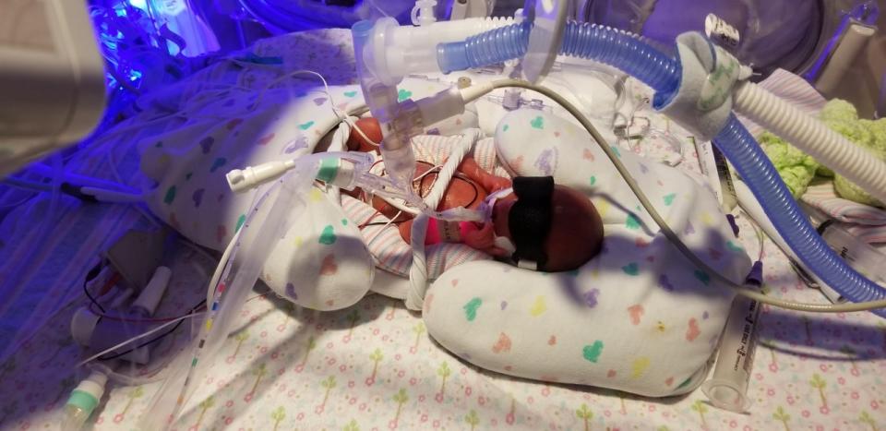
Question: Can I get the width of the ribbed hose segment at (570, 46)? Give it in centimeters. A rough figure will do.
Answer: About 2 cm.

Question: Does the tubing holder at (703, 86) have a width larger than 7 cm?
Answer: No.

